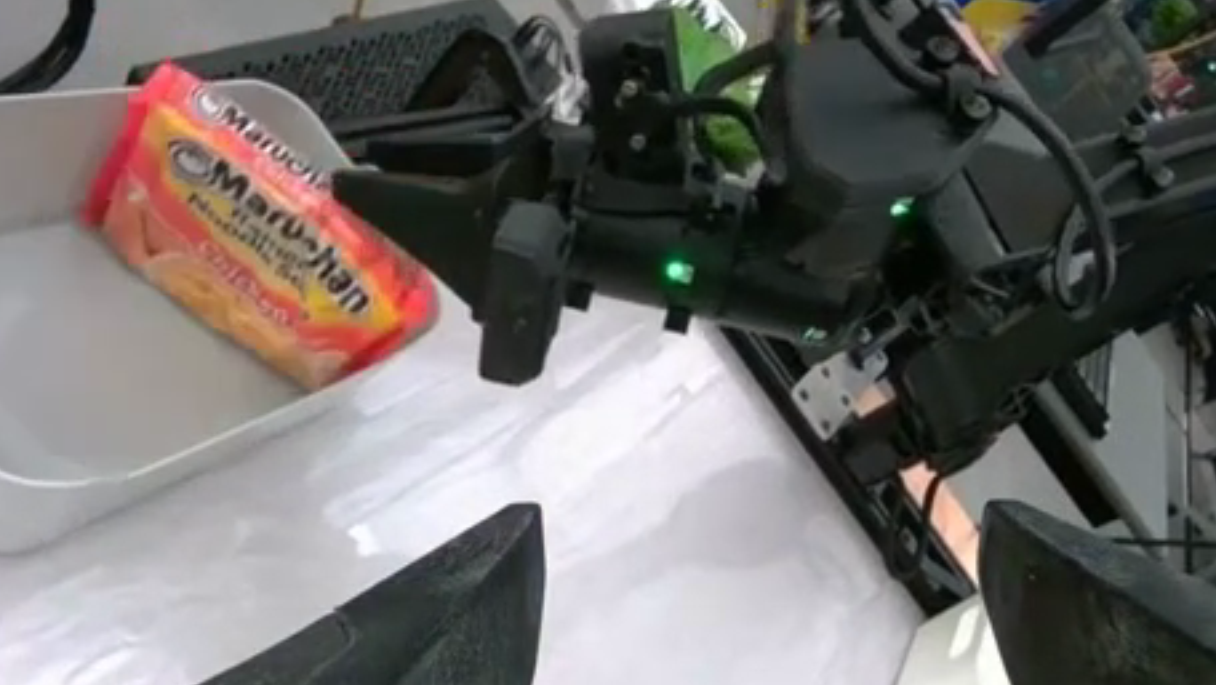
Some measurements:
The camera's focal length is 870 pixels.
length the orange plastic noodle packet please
139 mm

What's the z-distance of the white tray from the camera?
337 mm

